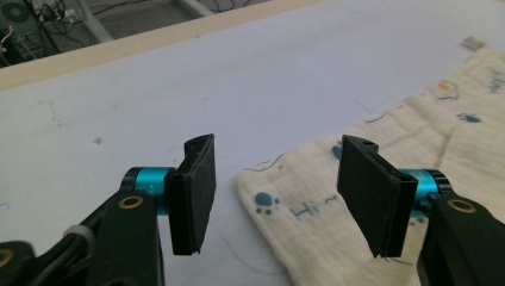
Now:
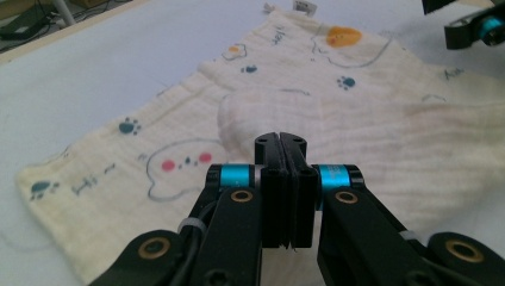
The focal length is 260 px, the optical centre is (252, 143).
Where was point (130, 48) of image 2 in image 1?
[321, 54]
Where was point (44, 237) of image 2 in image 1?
[276, 263]
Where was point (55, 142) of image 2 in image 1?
[265, 146]
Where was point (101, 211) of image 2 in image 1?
[333, 252]
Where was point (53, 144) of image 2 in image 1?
[263, 149]
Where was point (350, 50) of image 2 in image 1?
out of view
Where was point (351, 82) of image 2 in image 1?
out of view
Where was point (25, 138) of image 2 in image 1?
[234, 133]
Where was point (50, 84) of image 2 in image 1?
[247, 75]
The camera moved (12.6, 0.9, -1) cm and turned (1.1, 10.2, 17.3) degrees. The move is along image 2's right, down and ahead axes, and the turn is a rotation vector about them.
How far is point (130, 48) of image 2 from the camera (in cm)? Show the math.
Same point in image 1: (321, 54)
Lens distortion: small
Without the rotation = (321, 54) rotated by (-1.1, -10.2, -17.3) degrees = (246, 52)
Disparity in x = 246 - 130 = 116 px
Pixels from centre = 246 - 252 = -6 px
Depth = (focal length * move right - pixels from centre * move ahead) / disparity = (260 * 12.6 - (-6) * (-1)) / 116 = (3276 - 6) / 116 = 3270 / 116 = 28.2 cm
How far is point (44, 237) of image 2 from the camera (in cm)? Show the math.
Same point in image 1: (276, 263)
Lens distortion: small
Without the rotation = (276, 263) rotated by (-1.1, -10.2, -17.3) degrees = (266, 262)
Disparity in x = 266 - 44 = 222 px
Pixels from centre = 266 - 252 = 14 px
Depth = (focal length * move right - pixels from centre * move ahead) / disparity = (260 * 12.6 - 14 * (-1)) / 222 = (3276 - (-14)) / 222 = 3290 / 222 = 14.8 cm
